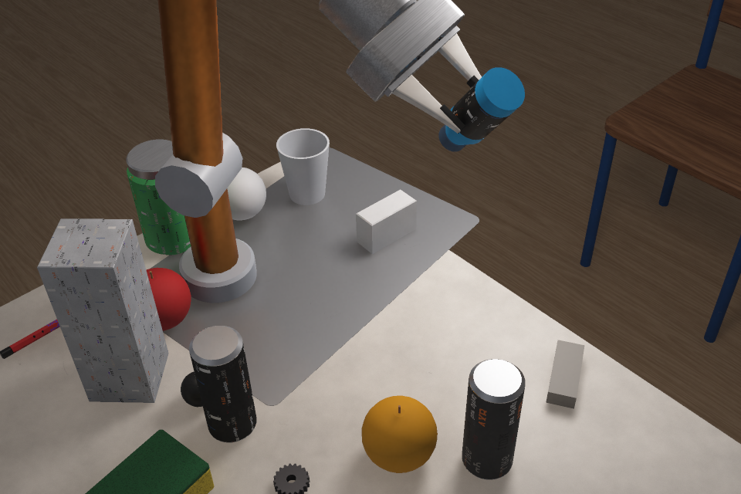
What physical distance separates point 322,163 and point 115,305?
0.409 m

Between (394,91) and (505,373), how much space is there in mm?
285

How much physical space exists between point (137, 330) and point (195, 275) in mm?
176

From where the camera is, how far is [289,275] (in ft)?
3.593

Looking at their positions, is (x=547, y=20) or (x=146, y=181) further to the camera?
(x=547, y=20)

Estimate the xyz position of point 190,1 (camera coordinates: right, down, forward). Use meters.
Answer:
(-0.172, -0.234, 0.801)

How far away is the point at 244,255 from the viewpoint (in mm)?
1073

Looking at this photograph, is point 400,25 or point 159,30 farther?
point 159,30

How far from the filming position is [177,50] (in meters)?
0.838

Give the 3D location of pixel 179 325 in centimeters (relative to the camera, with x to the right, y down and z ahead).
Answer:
(-23.4, 9.6, 103.2)

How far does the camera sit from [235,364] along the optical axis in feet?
2.716

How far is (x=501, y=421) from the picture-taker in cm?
79.4

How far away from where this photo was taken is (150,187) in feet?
3.431

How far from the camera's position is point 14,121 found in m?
2.904

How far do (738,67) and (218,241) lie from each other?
8.692ft

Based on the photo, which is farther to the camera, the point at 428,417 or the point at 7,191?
the point at 7,191

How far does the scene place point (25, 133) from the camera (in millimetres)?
2845
